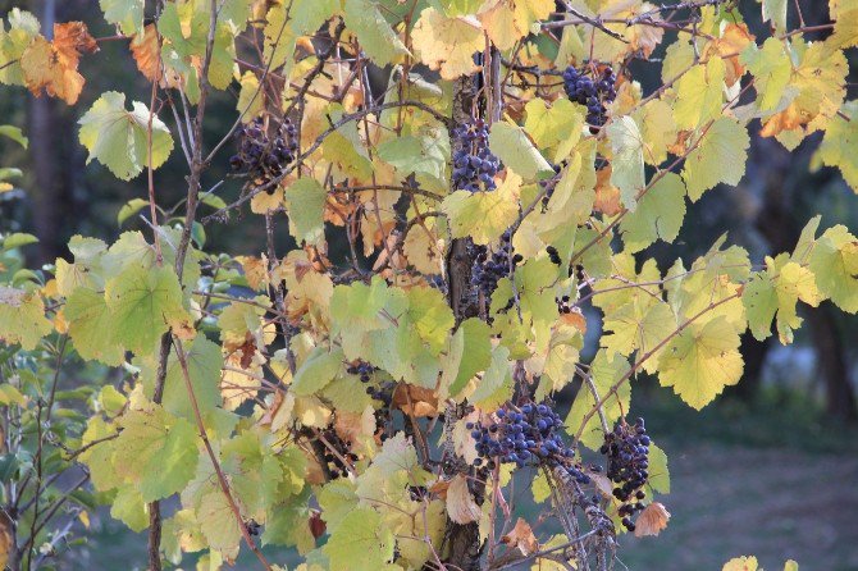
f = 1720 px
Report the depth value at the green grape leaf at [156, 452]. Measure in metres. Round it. About 1.6 m.
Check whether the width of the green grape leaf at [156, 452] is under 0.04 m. No.
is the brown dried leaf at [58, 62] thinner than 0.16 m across Yes.
